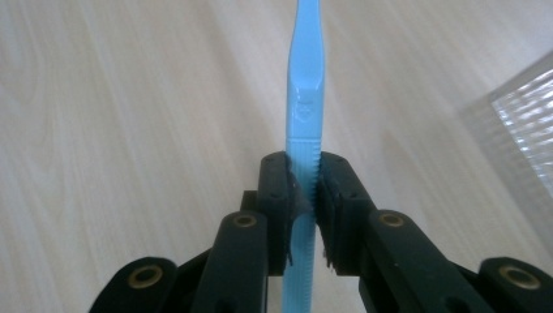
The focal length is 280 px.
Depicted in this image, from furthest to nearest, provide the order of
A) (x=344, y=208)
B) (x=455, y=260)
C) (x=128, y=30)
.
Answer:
(x=128, y=30), (x=455, y=260), (x=344, y=208)

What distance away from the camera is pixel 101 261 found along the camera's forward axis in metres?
0.16

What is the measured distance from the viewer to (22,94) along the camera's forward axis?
17.6 centimetres

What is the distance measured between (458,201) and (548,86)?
7.5 cm

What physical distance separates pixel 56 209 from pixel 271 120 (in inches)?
5.33

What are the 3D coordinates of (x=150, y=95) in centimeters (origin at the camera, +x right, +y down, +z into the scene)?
(-7.9, -3.8, 17.9)

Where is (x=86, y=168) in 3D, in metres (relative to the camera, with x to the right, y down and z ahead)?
(-0.113, 0.008, 0.168)

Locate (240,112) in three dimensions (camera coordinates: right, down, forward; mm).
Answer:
(-22, -27, 178)

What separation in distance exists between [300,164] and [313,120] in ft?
0.05

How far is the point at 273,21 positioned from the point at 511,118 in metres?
0.17

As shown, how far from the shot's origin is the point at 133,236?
16.0cm

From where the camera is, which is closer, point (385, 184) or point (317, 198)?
point (317, 198)

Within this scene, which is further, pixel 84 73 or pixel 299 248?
pixel 84 73

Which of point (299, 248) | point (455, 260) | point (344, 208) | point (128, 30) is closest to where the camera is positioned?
point (344, 208)

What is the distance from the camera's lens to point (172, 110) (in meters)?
0.18

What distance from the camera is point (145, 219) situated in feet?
0.53

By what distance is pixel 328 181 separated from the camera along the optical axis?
0.276ft

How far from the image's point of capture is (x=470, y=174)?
0.17 meters

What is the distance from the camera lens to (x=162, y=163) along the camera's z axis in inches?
6.67

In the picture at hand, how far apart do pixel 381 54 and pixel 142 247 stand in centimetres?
19.1

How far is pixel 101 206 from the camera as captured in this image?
163 mm

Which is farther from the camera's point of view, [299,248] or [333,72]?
[333,72]

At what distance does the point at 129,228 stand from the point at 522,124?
242 mm
